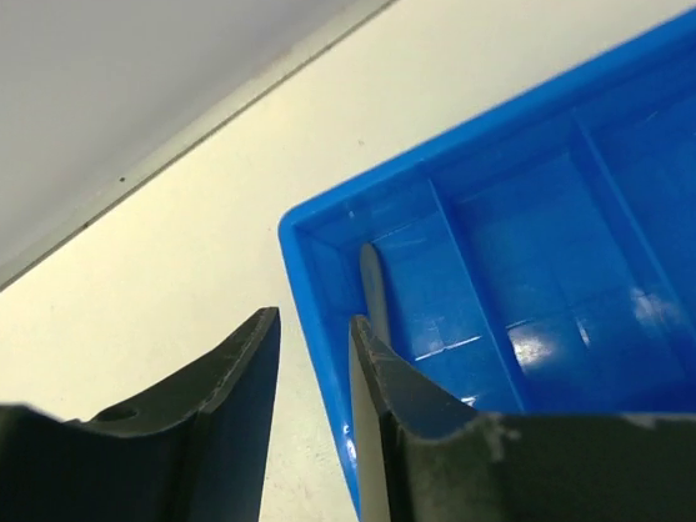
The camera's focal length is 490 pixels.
Need depth of the spot at pixel (x=226, y=272) from the camera. [mm] Roughly is fine. Spell it out. Answer: four hundred five millimetres
Looking at this photo, what's the depth of the spot at pixel (x=504, y=344)? [mm] Roughly is fine. Spell it out. Answer: two hundred ninety-eight millimetres
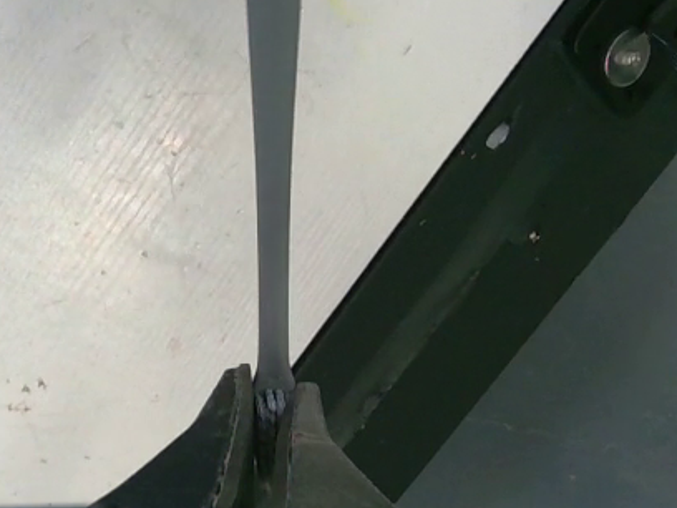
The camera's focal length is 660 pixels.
Need depth of the spot at pixel (x=83, y=60) from the camera. [mm] Roughly is fine. Spell it out. Answer: two hundred sixty-four millimetres
Looking at this photo, what's the depth of the spot at pixel (x=594, y=4)? [mm] Roughly is fine. Spell it out. Answer: three hundred fifty-six millimetres
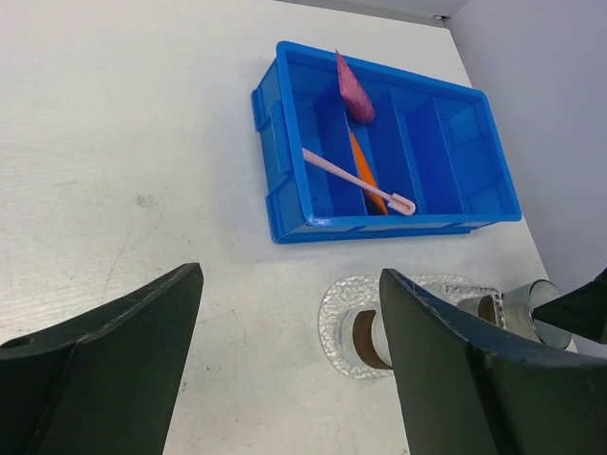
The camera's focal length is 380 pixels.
Need depth of the spot at pixel (x=478, y=38) from the camera. [mm] Roughly is fine. Spell it out. Answer: seven hundred twenty-four millimetres
Looking at this photo, what's the depth of the spot at pixel (x=38, y=90)? [mm] Roughly is fine. Spell it out. Answer: three hundred thirty-eight millimetres
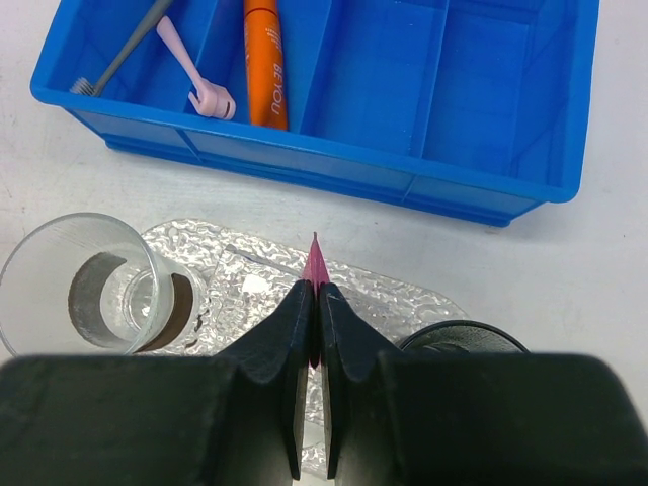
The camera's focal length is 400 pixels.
Need depth of the spot at pixel (x=605, y=318) from the camera. [mm] Roughly is fine. Spell it out. Answer: two hundred ninety-eight millimetres
Looking at this photo, what's the depth of the spot at pixel (x=29, y=39)? [mm] Roughly is fine. Spell it out. Answer: three hundred fifty-six millimetres
